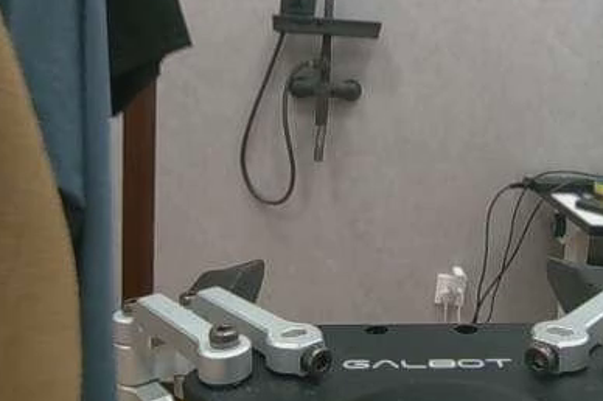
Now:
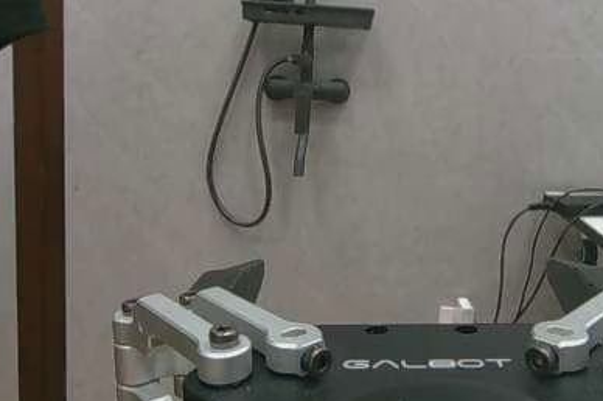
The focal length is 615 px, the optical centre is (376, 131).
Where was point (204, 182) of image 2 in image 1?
[238, 166]
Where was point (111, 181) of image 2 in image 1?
[160, 165]
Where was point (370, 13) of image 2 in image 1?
[378, 25]
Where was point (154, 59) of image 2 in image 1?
[197, 64]
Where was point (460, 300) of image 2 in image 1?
[454, 268]
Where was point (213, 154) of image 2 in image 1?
[246, 143]
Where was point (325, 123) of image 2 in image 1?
[340, 117]
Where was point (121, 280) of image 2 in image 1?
[169, 252]
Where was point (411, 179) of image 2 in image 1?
[412, 165]
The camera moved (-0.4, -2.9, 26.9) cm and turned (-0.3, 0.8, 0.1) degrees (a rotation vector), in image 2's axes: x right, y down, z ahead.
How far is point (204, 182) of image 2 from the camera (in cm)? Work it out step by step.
Match in image 1: (238, 166)
Lens distortion: small
With the camera's turn undone = (238, 166) rotated by (0.3, -0.8, -0.1) degrees = (229, 163)
Shift in x = 229 - 204 = 25 px
Pixels from centre = 229 - 376 = -147 px
Depth = (focal length * move right - pixels from centre * move ahead) / shift = (615 * (-0.4) - (-147) * 26.9) / 25 = (-246 - (-3954.3)) / 25 = 3708.3 / 25 = 148.3 cm
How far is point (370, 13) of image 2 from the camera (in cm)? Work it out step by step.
Match in image 1: (378, 25)
Lens distortion: small
With the camera's turn undone = (378, 25) rotated by (0.3, -0.8, -0.1) degrees = (369, 22)
Shift in y = 22 - 13 = 9 px, too small to triangulate
Depth ≈ 132.1 cm
